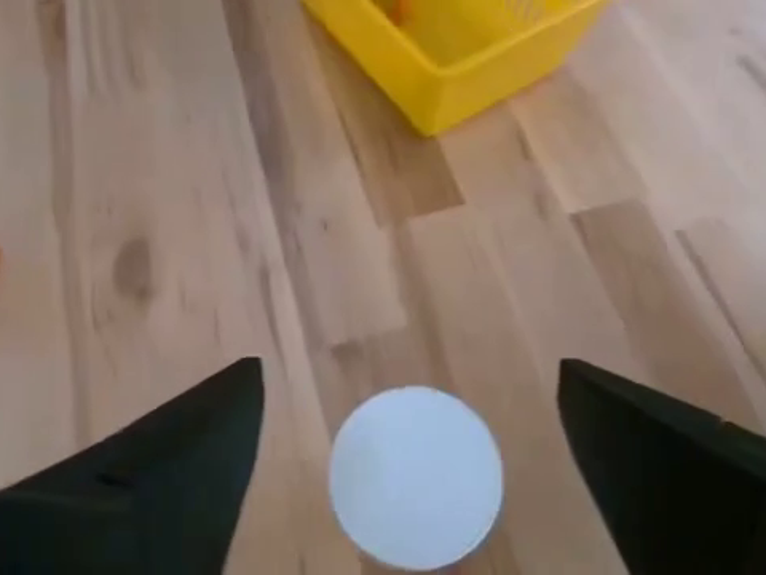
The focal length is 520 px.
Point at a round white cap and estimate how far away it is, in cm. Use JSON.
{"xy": [417, 476], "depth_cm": 13.0}
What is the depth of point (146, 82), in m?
0.276
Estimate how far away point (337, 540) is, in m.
0.184
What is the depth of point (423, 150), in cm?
25.7
